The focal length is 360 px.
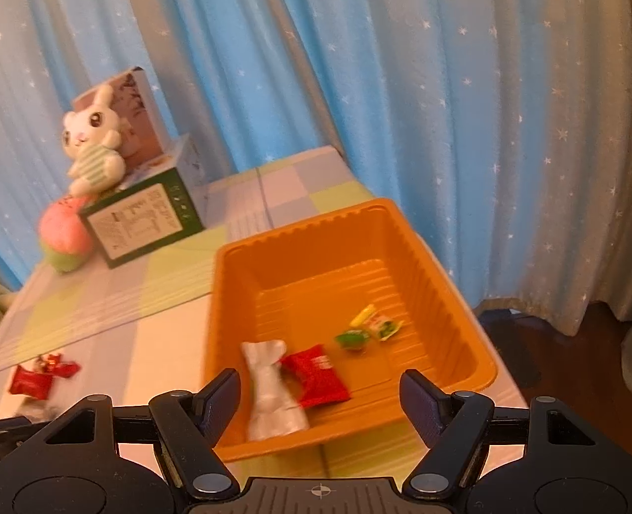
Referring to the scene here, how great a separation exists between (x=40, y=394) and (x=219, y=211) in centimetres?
44.9

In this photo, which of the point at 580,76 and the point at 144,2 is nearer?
the point at 144,2

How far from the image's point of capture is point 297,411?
287mm

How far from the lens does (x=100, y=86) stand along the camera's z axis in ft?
1.910

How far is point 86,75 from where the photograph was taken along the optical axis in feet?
2.462

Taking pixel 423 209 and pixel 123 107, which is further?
pixel 423 209

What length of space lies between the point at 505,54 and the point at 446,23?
0.541 feet

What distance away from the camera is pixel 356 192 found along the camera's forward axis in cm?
60.9

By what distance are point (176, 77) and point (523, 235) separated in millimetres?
1039

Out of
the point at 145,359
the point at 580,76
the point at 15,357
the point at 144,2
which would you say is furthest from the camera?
the point at 580,76

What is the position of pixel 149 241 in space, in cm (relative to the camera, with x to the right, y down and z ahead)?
(-29.7, -3.2, 61.9)

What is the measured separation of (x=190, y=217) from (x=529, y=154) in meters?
0.838

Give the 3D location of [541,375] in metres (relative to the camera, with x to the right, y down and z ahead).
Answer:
(0.750, 0.379, 1.023)

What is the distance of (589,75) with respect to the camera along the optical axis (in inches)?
25.22

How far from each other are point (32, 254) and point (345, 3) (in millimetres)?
1403

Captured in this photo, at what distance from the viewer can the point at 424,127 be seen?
81.3 centimetres

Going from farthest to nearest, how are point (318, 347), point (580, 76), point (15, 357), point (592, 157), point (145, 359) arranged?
point (592, 157), point (580, 76), point (15, 357), point (145, 359), point (318, 347)

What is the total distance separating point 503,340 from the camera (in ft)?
3.846

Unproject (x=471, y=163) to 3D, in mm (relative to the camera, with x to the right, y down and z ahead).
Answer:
(398, -246, 880)

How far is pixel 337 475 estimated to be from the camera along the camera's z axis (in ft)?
0.844

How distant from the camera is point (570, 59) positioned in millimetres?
647

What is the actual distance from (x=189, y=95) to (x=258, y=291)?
0.542 m

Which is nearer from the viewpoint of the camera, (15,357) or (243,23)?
(15,357)
